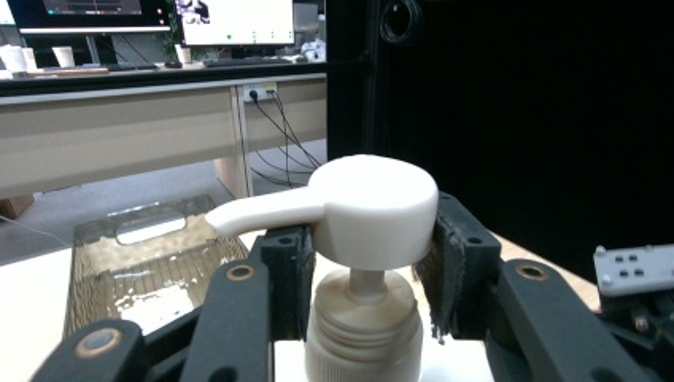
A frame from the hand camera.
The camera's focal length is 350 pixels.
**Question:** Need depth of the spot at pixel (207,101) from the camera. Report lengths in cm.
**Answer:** 155.9

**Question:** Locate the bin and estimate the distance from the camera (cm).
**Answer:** (143,266), 43.7 cm

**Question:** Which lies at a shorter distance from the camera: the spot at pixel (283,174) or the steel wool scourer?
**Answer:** no steel wool scourer in view

